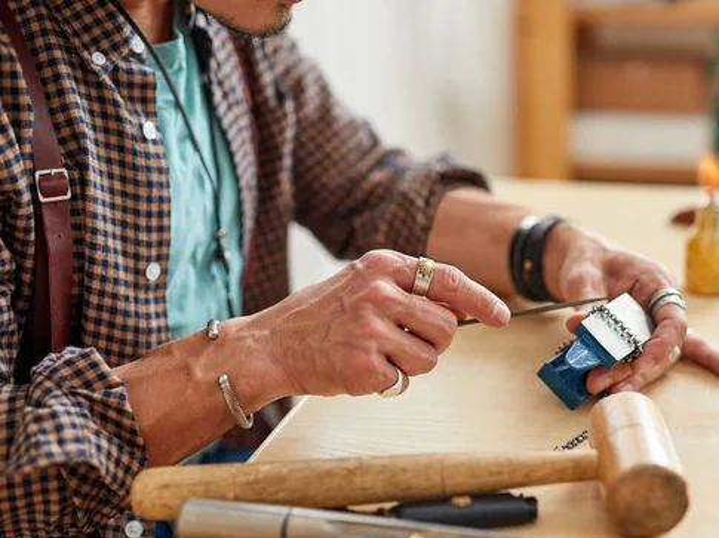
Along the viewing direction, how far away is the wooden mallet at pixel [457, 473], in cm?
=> 95.1 centimetres.
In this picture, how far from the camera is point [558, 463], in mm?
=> 960 millimetres.
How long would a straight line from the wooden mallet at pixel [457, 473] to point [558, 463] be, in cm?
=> 6.0 centimetres.
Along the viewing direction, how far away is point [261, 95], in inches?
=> 53.2 inches.
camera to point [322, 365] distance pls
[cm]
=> 103.5 centimetres.
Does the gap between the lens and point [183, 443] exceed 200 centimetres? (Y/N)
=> N.
